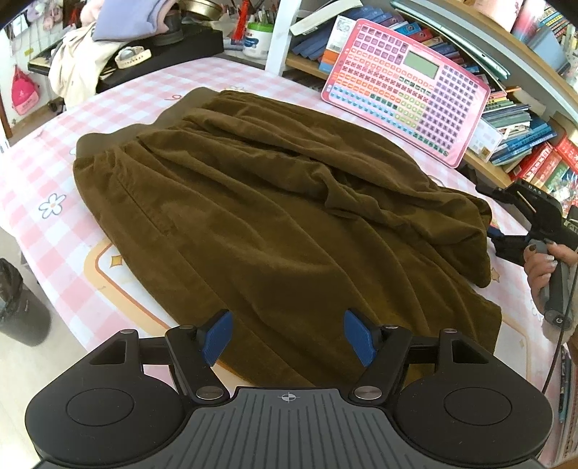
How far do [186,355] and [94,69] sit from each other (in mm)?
636

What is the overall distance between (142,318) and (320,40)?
2.168 ft

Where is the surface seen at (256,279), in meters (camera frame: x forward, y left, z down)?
(0.203, 0.025, 0.023)

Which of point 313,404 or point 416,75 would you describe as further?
point 416,75

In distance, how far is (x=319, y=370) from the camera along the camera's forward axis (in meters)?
0.187

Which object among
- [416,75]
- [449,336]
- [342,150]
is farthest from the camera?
[416,75]

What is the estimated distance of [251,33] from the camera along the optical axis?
527 mm

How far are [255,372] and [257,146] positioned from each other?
9.35 inches

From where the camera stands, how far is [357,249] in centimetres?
25.2

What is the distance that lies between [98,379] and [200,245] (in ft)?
0.512

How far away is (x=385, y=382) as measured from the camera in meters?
0.063

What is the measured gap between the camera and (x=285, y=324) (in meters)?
0.195

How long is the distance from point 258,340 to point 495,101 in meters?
0.647

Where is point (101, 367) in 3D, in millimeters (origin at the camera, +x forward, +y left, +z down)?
(61, 57, 36)

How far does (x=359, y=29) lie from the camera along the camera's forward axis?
399mm

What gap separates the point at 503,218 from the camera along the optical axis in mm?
423

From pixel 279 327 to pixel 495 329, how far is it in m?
0.248

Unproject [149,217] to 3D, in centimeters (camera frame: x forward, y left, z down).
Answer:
(21.2, 12.2, -2.8)

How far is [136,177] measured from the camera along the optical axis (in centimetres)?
22.0

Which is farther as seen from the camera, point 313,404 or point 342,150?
point 342,150

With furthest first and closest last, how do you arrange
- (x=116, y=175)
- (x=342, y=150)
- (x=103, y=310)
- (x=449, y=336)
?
(x=342, y=150), (x=116, y=175), (x=103, y=310), (x=449, y=336)

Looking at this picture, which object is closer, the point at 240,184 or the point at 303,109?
the point at 240,184

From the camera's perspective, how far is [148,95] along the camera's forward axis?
0.376 meters
